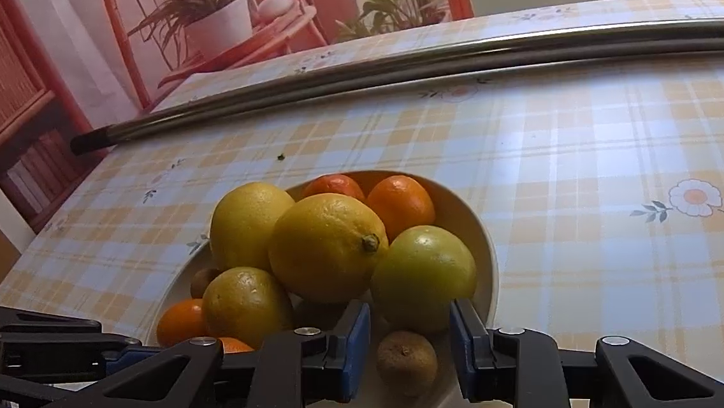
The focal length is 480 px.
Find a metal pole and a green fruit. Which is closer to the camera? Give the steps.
Metal pole: at (494, 55), depth: about 38.5 cm
Green fruit: at (424, 279), depth: about 19.5 cm
Compare the depths: 19.5 < 38.5
Answer: green fruit
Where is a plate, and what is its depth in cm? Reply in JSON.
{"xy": [487, 256], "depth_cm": 20.9}
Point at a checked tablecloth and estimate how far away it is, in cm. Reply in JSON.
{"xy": [685, 295], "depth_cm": 18.8}
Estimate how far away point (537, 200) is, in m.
0.268
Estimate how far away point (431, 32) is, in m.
0.524
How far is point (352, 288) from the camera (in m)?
0.216
